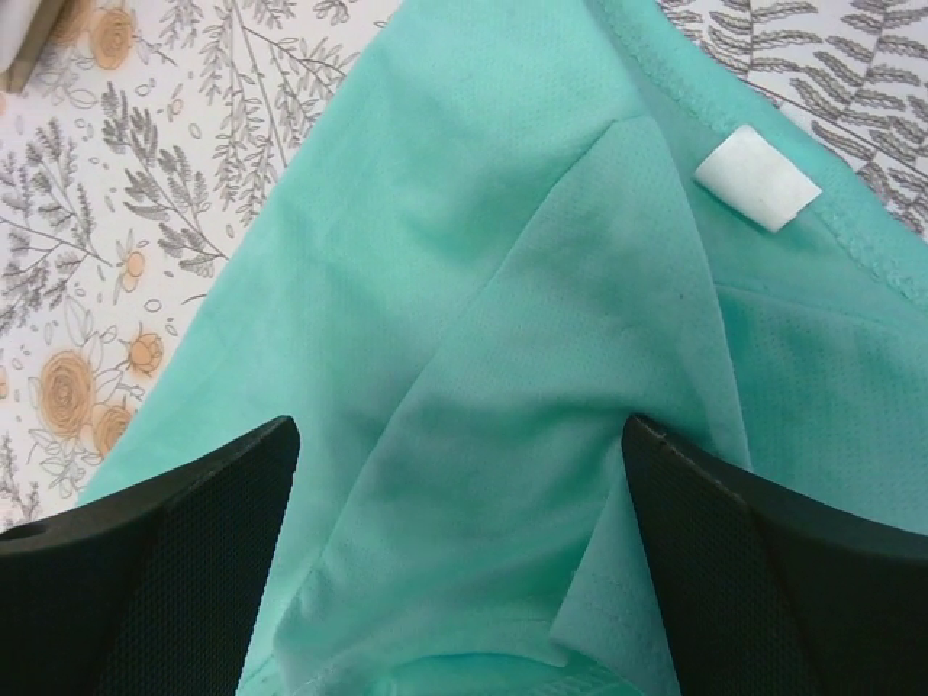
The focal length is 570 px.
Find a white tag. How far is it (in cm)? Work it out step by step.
Position in the image: (746, 170)
Endpoints: (717, 148), (795, 217)
Span in the image = √((795 − 717)² + (217 − 148)²) = 104 px
True span ≈ 2.5 cm
Distance from the camera = focal length × true span ÷ span in the image = 570 × 2.5 ÷ 104 = 13.7 cm
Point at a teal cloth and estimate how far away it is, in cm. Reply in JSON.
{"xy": [487, 268], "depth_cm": 15.8}
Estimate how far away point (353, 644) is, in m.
0.163
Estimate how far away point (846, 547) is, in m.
0.065
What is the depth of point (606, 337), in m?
0.139
